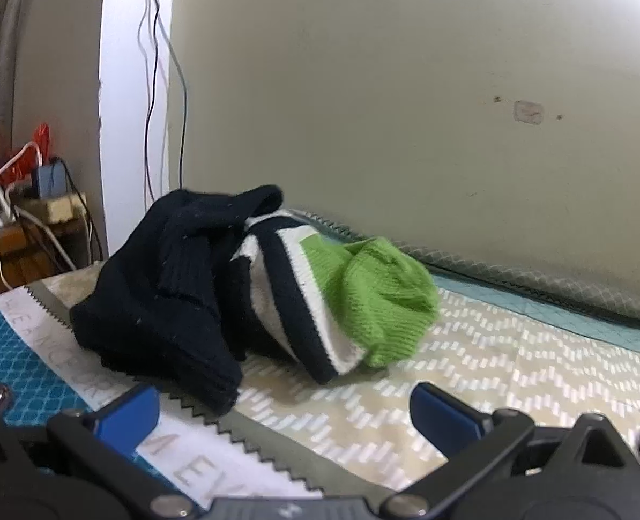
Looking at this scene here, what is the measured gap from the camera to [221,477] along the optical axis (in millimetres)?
161

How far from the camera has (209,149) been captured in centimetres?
70.6

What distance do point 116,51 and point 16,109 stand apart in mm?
376

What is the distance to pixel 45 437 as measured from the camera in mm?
72

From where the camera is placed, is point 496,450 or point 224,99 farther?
point 224,99

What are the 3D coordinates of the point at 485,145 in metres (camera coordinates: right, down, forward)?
(0.217, -0.152, 0.476)

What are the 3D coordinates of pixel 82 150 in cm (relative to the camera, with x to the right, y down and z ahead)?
(-40.3, -20.0, 58.5)

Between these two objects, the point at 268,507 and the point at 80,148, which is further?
the point at 80,148

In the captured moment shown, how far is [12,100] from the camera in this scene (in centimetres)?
68.5

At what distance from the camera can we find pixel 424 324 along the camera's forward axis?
0.25 meters

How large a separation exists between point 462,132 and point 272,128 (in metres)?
0.31

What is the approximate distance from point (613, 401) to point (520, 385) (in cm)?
8.2

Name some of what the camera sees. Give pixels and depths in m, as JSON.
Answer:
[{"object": "bright green knit", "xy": [379, 296], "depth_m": 0.259}, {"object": "wall", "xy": [414, 87], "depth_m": 0.503}]

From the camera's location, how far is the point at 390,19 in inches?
19.08

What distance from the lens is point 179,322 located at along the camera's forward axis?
214mm

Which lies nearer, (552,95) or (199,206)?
(199,206)

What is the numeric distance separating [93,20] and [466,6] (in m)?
0.58

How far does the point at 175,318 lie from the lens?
215mm
